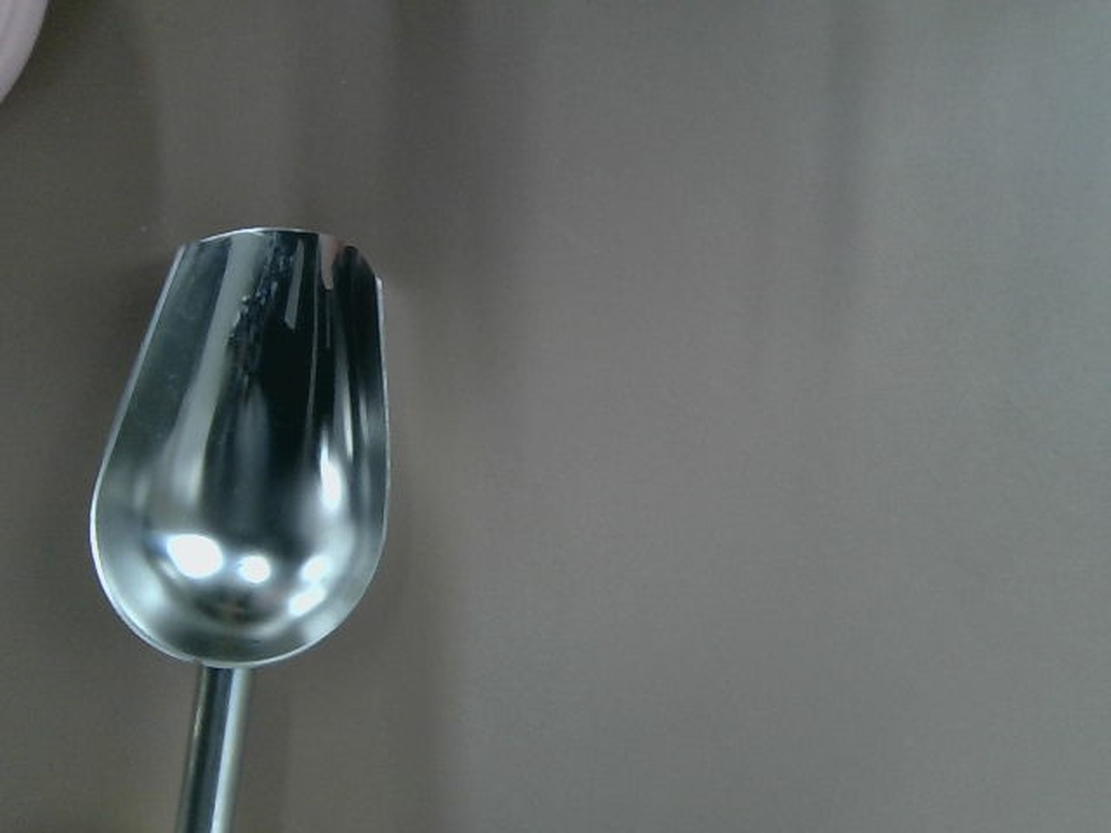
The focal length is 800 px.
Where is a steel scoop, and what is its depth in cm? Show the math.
Location: (242, 469)
Endpoints: (238, 231), (238, 764)
Size in the image = 764 - 231 = 533 px
Actual size ≈ 18.1 cm
Depth = focal length · actual size / size in the image = 800 · 18.1 / 533 = 27.2 cm
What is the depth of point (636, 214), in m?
0.285
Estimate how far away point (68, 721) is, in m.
0.317
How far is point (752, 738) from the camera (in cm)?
31.4
